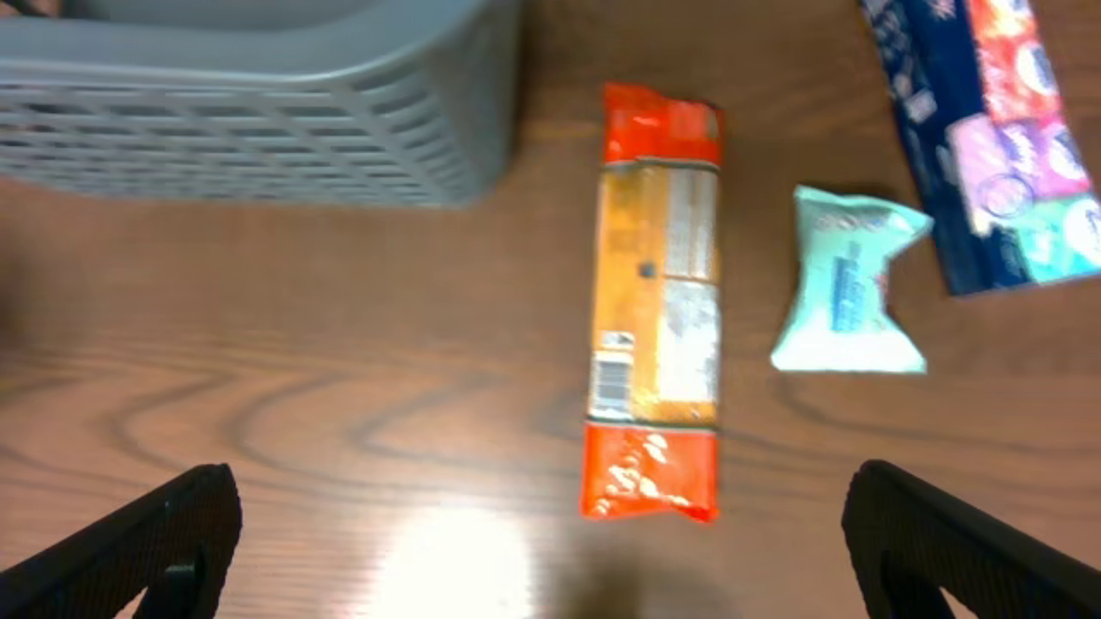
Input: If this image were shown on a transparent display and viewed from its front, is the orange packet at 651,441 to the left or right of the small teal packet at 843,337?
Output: Left.
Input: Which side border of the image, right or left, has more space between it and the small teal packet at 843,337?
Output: Left.
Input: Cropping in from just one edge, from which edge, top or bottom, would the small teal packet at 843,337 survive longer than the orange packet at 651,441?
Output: Bottom.
